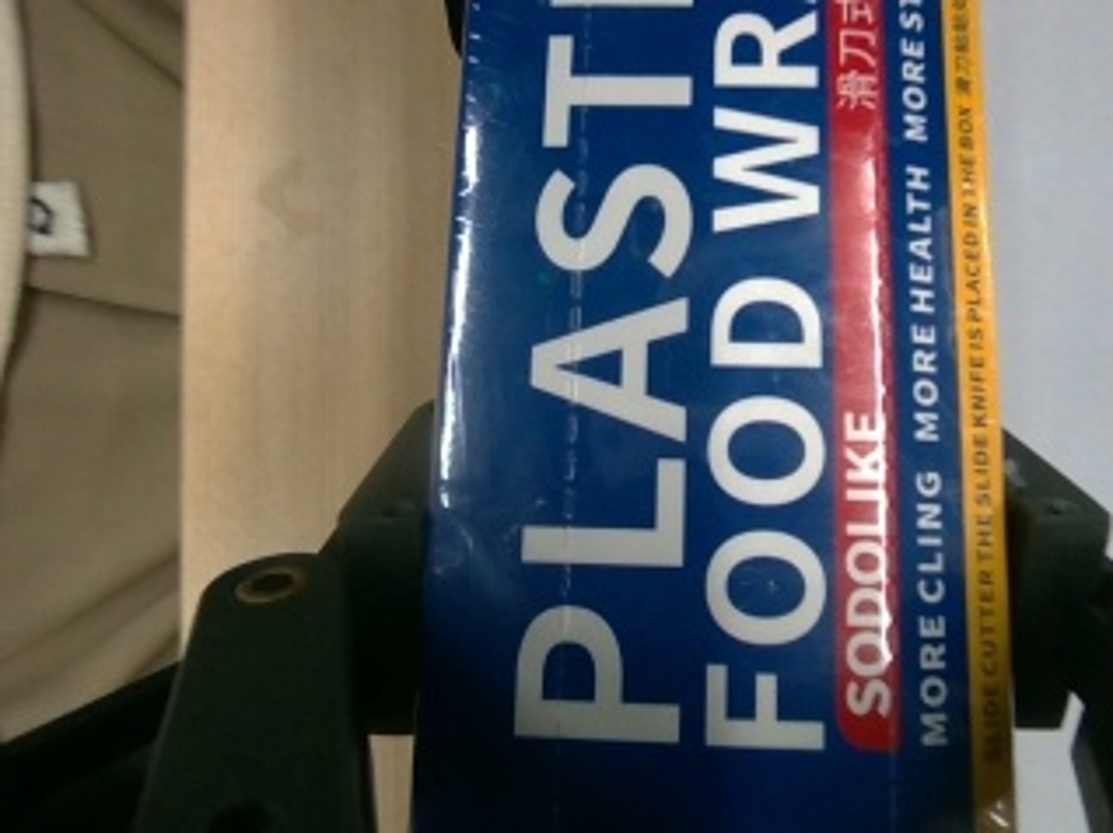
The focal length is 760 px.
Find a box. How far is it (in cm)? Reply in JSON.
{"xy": [715, 596], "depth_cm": 7.0}
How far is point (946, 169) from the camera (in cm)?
7.5
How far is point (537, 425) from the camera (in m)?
0.073
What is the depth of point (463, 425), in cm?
7.4
